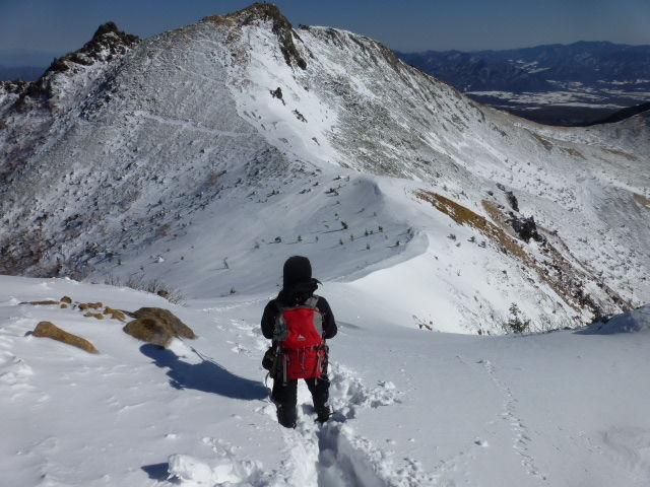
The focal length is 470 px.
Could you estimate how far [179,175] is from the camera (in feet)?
80.0

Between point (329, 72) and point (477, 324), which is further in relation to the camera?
point (329, 72)

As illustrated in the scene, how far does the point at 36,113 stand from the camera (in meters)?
31.6

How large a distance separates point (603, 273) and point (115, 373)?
33.3m

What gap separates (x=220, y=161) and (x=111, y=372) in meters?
21.2

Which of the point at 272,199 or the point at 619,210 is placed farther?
the point at 619,210

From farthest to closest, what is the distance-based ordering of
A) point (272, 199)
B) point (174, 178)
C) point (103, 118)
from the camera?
point (103, 118), point (174, 178), point (272, 199)

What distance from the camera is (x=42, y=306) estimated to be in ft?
18.0

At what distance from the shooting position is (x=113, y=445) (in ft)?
10.8

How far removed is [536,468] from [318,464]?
1.77 metres

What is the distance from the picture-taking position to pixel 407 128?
42000mm

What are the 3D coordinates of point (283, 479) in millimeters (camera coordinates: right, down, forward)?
(-301, 1731, 3457)

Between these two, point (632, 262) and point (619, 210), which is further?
point (619, 210)

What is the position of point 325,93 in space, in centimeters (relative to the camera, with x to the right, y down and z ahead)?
(4, -1209, 3806)

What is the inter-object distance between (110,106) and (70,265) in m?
14.4

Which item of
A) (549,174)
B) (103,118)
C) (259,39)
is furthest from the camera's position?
(549,174)

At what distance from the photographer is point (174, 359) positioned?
16.5 feet

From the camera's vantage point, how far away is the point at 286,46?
3809 centimetres

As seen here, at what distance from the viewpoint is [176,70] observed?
3203 cm

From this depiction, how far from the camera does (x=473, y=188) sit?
37344 mm

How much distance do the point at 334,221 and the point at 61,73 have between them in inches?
1127

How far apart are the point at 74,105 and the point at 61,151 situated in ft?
19.2

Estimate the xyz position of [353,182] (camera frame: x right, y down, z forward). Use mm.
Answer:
(1142, -2424, 18609)
